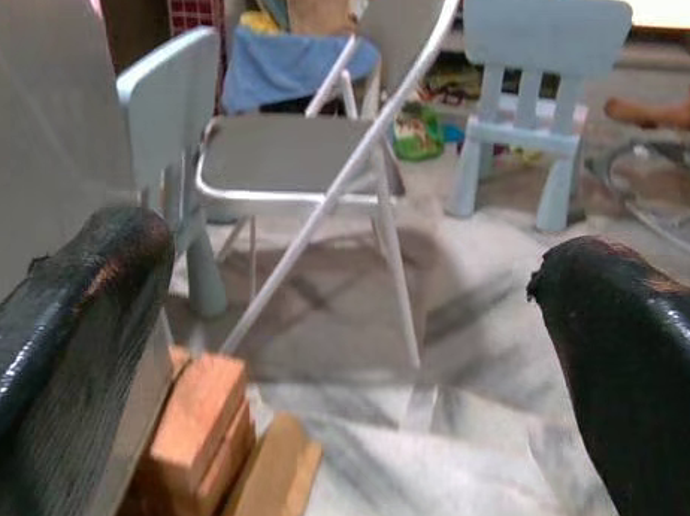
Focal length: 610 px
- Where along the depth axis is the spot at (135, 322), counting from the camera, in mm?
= 85
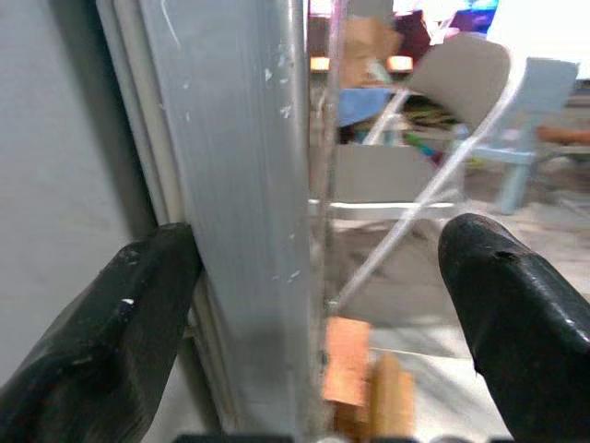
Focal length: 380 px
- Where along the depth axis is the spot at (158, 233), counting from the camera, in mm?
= 82
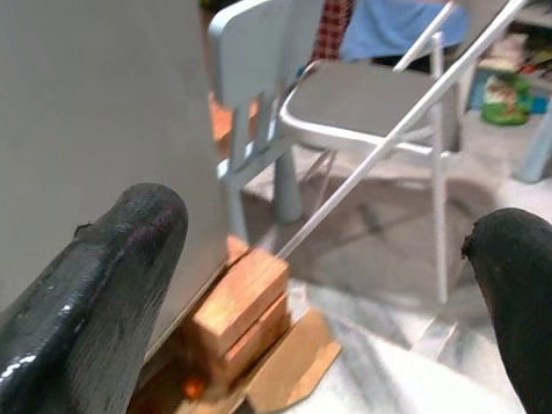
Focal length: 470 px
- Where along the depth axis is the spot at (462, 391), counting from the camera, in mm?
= 877
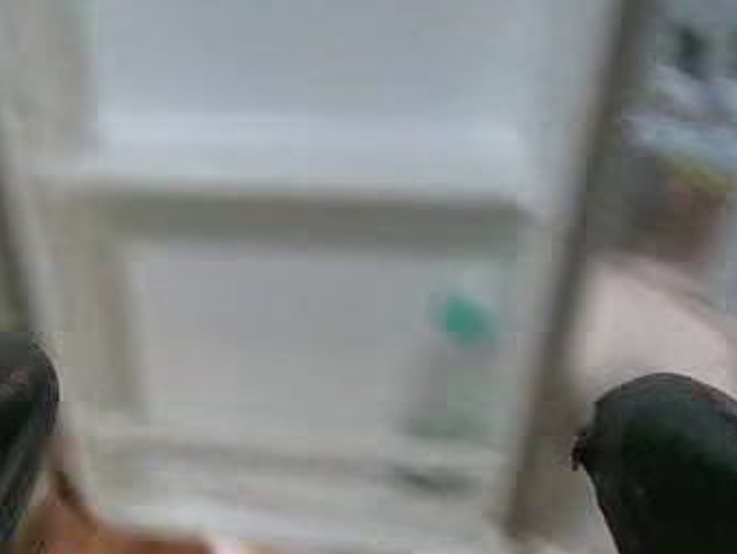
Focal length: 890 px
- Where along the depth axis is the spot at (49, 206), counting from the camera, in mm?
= 563
